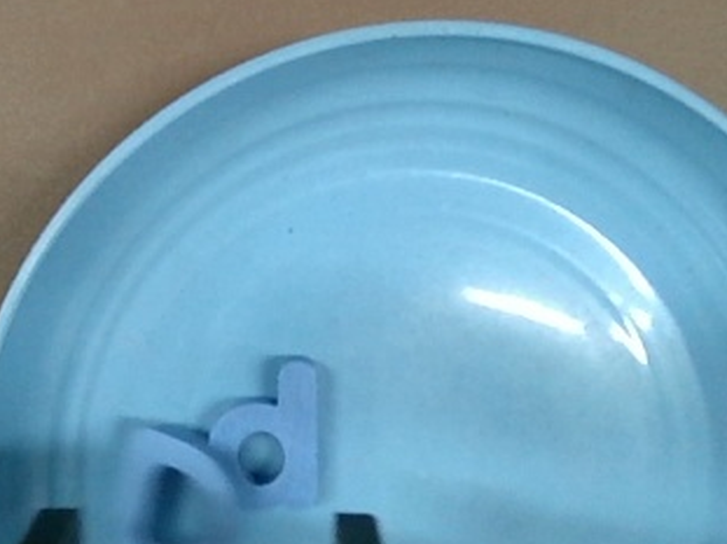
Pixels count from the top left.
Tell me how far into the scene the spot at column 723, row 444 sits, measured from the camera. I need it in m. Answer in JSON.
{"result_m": 0.219}
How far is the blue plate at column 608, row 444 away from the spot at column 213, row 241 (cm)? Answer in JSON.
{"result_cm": 10.3}
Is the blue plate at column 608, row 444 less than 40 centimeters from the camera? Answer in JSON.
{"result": true}
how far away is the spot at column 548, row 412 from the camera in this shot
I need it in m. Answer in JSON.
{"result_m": 0.218}
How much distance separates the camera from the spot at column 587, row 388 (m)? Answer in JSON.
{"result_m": 0.218}
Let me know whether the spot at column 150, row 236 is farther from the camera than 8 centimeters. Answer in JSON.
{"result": true}
